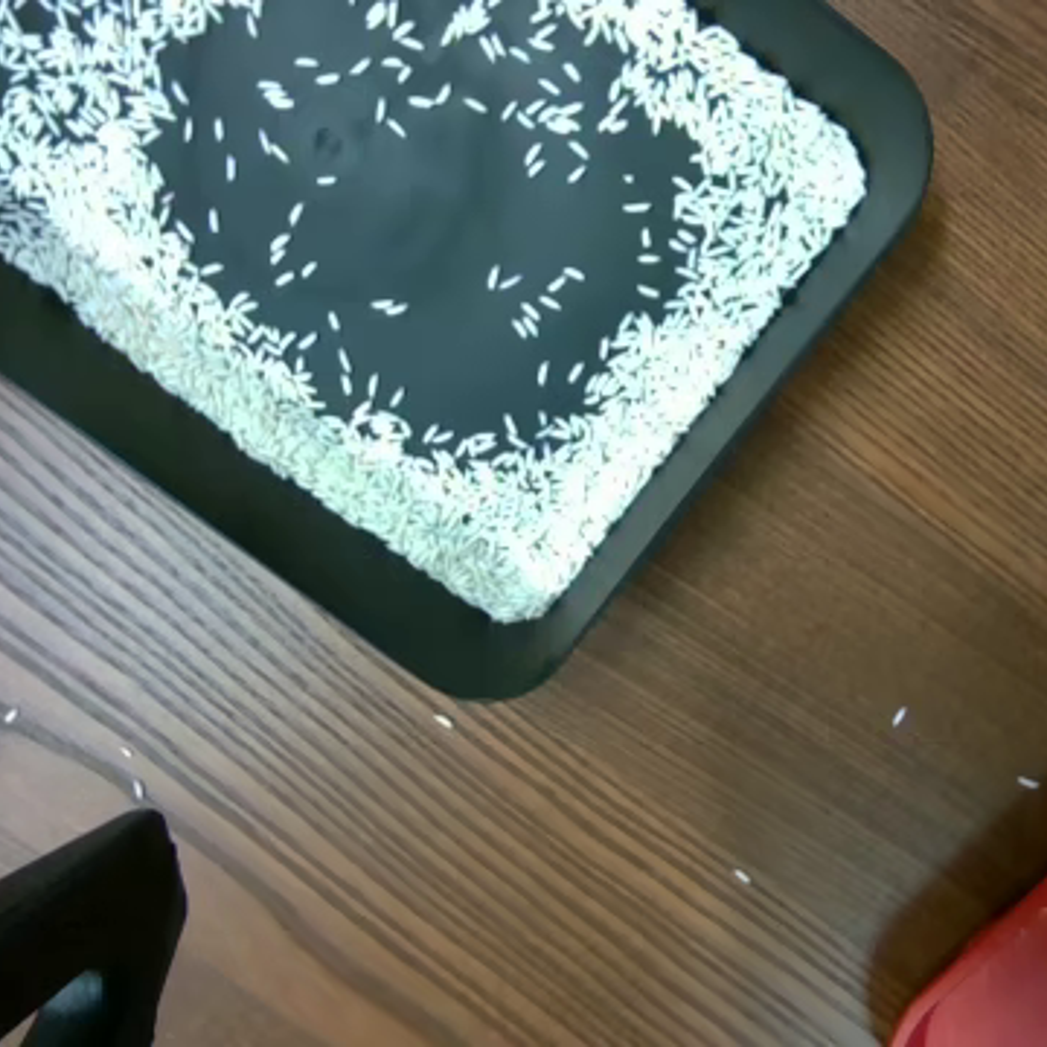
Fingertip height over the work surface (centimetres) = 18.1
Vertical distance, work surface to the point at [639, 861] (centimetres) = 0.0
